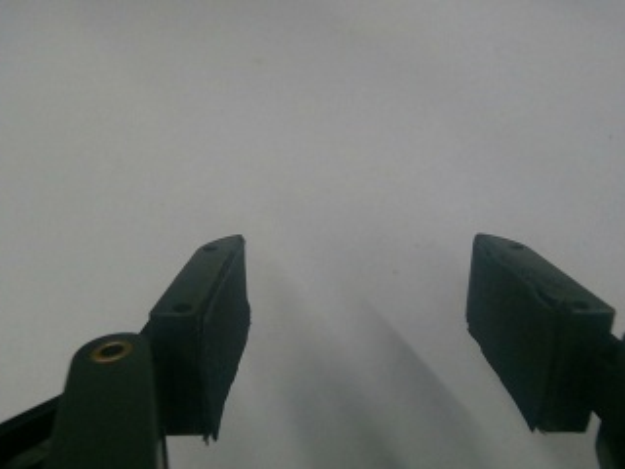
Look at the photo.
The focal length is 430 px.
Query: What's the range from the camera to the surface at (12, 258)? Tell me briefly.
Result: I'd say 15.3cm.
Query: I want to know how far the surface at (418, 331) is from the camera. Tell me briefly.
Result: Estimated at 12.9cm.
Query: Camera distance of the surface at (420, 368)? Tell me briefly.
Result: It's roughly 12.2cm from the lens.
Query: Distance from the surface at (549, 233) to the surface at (77, 90)? Tell me briefly.
Result: Straight line: 21.9cm.
Query: Where along the depth axis is the surface at (483, 262), counting from the camera? Tell me briefly.
Result: It's 9.0cm away.
Query: How far does the surface at (383, 389) sit from the surface at (483, 262)? Tell me briefly.
Result: Somewhere around 5.1cm.
Query: Identify the one closer to the camera: the surface at (77, 90) or the surface at (549, 233). Tell me briefly.
Result: The surface at (549, 233) is nearer.
